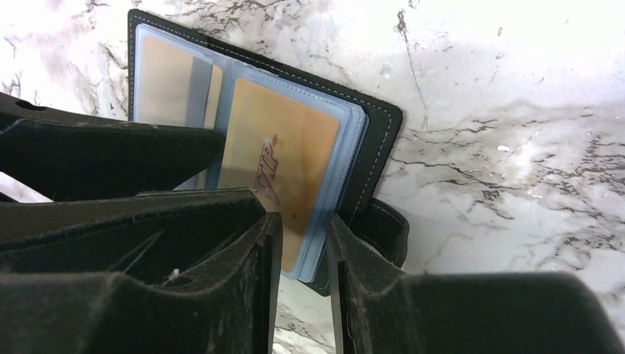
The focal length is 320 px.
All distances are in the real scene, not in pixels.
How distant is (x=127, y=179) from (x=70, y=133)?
0.098ft

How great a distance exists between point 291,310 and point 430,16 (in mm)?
164

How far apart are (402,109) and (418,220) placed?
0.047m

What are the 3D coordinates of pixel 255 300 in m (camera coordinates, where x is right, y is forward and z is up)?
(-0.016, 0.089, -0.034)

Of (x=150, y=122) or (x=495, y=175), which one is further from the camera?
(x=150, y=122)

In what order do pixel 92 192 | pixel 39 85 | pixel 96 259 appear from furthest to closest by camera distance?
1. pixel 39 85
2. pixel 92 192
3. pixel 96 259

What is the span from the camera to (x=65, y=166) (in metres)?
0.132

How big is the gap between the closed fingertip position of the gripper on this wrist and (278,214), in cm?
1.2

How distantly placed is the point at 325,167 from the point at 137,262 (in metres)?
0.080

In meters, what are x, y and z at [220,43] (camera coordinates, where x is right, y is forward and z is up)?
(-0.046, 0.156, 0.066)

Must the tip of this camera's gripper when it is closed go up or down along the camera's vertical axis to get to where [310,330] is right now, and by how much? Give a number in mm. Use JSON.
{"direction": "down", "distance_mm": 69}

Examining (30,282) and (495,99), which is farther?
(495,99)

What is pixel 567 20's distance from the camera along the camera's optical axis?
0.315 ft

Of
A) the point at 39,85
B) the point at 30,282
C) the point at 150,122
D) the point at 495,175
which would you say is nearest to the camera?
the point at 30,282

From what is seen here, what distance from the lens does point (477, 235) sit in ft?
0.414

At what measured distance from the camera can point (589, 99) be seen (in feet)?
0.324

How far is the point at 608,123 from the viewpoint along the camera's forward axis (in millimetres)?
98

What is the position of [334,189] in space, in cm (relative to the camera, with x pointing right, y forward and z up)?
(0.9, 14.3, -0.5)

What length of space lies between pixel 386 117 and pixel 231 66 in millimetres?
78

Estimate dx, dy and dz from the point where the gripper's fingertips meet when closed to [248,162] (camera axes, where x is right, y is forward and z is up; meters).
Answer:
(-0.027, 0.009, 0.027)

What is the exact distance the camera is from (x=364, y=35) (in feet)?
0.408

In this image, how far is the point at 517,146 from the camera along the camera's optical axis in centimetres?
11.1

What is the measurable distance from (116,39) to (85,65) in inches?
1.63

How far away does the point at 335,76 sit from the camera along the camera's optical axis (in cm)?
13.5

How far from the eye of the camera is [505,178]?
0.116 m

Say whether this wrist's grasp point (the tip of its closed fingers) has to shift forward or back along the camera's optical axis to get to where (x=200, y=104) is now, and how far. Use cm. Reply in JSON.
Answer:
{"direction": "forward", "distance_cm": 2.0}

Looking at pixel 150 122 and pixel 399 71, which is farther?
pixel 150 122
